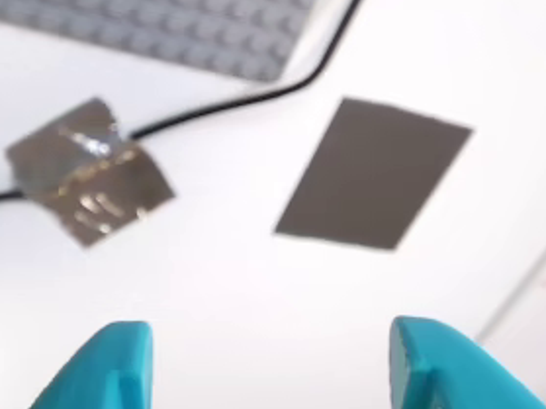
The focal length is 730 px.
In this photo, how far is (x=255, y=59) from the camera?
19.9cm

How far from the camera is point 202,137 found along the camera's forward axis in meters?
0.201

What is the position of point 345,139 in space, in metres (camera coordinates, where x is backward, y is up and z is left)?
(-0.213, 0.018, -0.020)

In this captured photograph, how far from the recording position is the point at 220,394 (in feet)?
0.904

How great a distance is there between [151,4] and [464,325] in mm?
173

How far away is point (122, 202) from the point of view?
207 mm

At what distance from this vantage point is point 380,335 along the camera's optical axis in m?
0.278

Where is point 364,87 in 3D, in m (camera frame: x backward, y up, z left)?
(-0.205, 0.032, -0.024)

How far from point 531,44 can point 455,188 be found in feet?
0.154

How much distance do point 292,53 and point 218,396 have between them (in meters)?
0.138

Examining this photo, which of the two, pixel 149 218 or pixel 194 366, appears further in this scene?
pixel 194 366

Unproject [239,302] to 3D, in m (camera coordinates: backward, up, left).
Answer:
(-0.246, -0.033, 0.011)

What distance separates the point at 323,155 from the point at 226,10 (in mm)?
52

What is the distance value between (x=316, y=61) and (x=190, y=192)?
5.0 centimetres

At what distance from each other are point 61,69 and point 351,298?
12.9cm

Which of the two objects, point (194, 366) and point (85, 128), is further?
point (194, 366)

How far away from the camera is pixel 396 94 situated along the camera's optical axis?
0.210 m

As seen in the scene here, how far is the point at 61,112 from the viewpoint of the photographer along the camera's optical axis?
0.192 metres

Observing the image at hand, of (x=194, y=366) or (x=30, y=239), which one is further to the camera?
(x=194, y=366)

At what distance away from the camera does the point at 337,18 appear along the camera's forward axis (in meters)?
0.198

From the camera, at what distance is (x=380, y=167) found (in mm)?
224
